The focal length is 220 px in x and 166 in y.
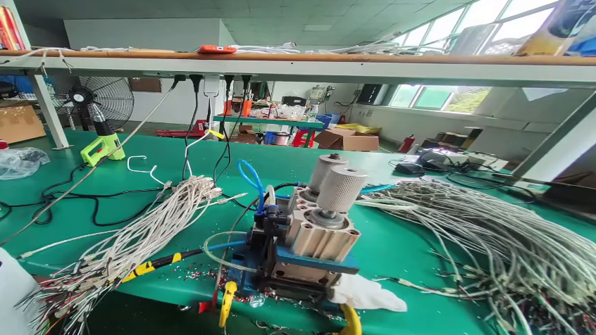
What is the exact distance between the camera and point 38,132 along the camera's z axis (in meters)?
0.942

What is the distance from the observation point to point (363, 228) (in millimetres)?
605

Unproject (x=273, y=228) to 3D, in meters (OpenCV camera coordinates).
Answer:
(-0.026, 0.093, 0.248)

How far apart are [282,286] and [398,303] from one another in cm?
15.8

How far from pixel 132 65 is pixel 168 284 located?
0.615m

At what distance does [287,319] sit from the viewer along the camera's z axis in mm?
297

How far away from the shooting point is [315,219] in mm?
238

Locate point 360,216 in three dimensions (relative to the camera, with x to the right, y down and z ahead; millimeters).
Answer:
(152, 176, 660)

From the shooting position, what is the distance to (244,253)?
1.237ft

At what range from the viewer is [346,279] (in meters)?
0.295

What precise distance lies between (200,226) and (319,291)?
0.952 ft

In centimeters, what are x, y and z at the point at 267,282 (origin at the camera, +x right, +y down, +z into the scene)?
(-3.8, 20.8, 28.3)

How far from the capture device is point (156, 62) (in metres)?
0.468

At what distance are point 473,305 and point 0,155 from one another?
52.71 inches

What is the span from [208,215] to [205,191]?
0.353ft

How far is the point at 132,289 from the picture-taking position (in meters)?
0.262

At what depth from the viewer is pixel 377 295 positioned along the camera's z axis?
311 millimetres
